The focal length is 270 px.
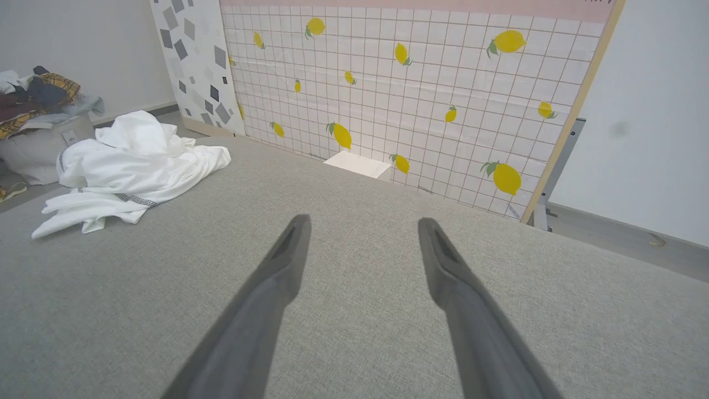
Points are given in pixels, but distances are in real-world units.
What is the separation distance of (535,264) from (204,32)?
57.12 inches

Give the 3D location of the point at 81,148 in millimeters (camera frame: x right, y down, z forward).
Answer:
(-369, -67, 353)

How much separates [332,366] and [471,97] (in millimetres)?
777

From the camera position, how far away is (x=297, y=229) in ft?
0.344

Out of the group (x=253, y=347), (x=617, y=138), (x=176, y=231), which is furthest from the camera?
(x=617, y=138)

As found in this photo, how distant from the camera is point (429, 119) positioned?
0.860 meters

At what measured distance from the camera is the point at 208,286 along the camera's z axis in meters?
0.267

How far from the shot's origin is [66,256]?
0.974 ft

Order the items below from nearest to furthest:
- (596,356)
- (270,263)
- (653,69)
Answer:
(270,263), (596,356), (653,69)

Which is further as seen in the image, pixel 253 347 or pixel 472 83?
pixel 472 83

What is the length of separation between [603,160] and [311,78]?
100.4cm

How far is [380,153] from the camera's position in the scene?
1.011m

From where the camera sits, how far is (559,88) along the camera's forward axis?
2.154 feet

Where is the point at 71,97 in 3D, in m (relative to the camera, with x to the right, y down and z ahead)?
(-1.250, -0.442, 1.137)

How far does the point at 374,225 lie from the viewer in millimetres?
352

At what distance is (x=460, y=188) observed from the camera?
91.3cm

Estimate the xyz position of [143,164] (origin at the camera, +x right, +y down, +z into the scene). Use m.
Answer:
(-0.291, -0.046, 0.368)

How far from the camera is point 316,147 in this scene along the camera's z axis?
1.158 m

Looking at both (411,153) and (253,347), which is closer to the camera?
(253,347)

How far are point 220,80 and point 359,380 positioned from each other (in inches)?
55.47

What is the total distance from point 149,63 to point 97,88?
33.7cm

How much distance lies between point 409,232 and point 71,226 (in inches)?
17.28

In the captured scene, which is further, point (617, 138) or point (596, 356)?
point (617, 138)
